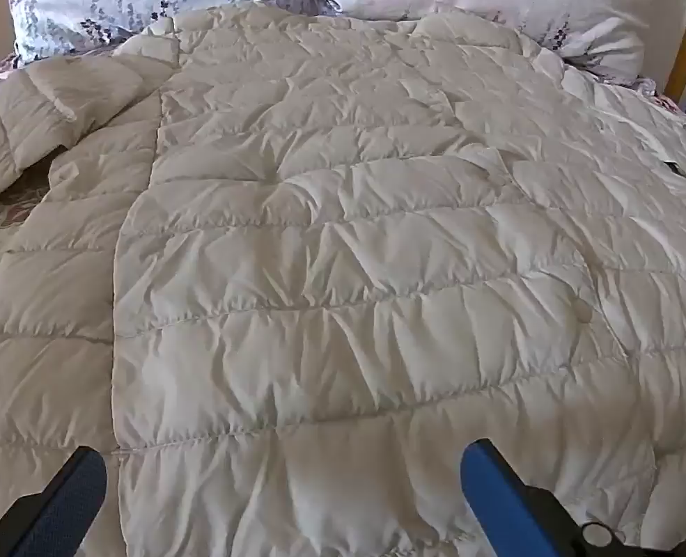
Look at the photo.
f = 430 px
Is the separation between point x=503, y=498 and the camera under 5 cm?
no
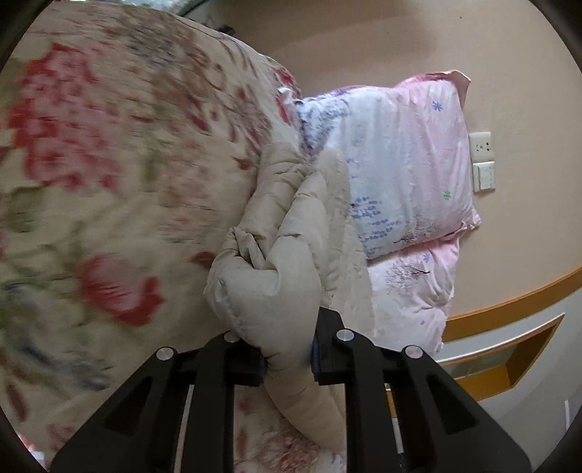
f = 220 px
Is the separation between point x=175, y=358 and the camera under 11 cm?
yes
